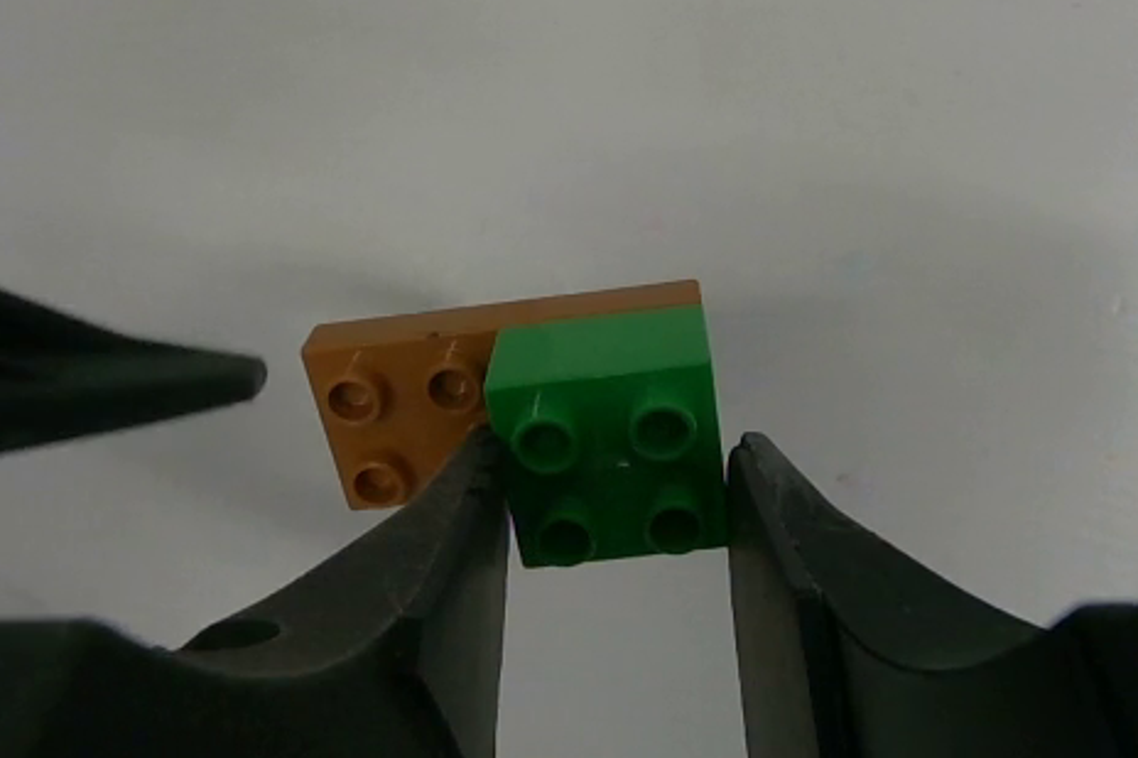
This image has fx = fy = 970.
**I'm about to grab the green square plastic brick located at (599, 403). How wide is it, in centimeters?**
Roughly 2.8 cm

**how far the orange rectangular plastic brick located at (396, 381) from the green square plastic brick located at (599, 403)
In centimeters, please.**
Roughly 3.6 cm

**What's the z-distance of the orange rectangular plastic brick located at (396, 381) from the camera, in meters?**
Roughly 0.148 m

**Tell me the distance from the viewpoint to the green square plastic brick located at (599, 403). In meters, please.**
Roughly 0.131 m

